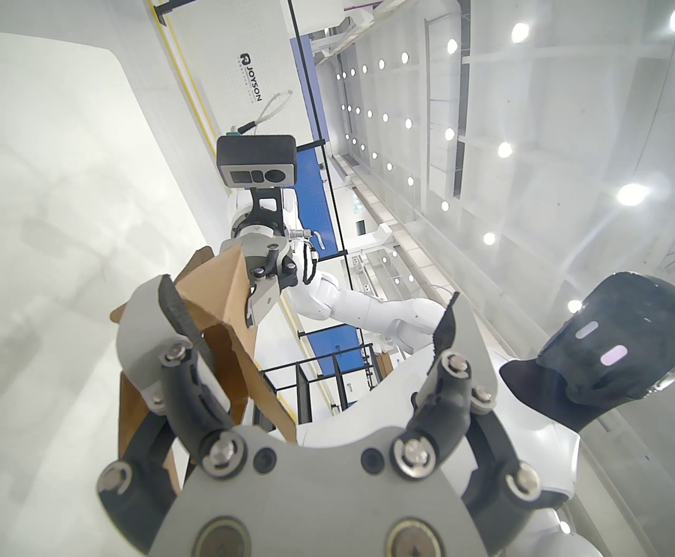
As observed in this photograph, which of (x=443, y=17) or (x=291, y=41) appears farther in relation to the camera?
(x=443, y=17)

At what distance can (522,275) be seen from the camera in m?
3.640

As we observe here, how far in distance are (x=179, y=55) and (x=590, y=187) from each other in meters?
4.375

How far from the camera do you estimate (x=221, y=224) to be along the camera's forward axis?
8.075 feet

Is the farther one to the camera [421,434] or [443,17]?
[443,17]

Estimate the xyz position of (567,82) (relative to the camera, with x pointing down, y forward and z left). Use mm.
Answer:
(-2123, 2365, -2584)

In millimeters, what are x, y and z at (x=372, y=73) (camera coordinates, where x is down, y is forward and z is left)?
(-4826, 5592, -1138)

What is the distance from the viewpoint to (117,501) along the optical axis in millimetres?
53

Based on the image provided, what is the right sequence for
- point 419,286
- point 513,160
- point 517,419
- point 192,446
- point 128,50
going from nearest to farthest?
point 192,446 < point 517,419 < point 128,50 < point 513,160 < point 419,286

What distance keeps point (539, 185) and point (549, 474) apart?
3965 millimetres

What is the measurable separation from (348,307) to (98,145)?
56.3 cm

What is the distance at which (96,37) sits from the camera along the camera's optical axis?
119.1cm

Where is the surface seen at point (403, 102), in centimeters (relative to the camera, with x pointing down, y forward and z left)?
(-365.0, 496.1, -164.1)

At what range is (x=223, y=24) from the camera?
207.7 centimetres

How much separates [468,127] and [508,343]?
3519 millimetres

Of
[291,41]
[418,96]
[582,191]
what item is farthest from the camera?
[418,96]

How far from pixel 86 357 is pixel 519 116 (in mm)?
4428

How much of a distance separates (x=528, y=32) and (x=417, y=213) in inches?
133.52

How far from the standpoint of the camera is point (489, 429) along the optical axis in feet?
0.231

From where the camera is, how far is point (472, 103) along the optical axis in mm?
3536

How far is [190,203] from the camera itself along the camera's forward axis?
192.5 cm

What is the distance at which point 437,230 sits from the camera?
5.174 meters
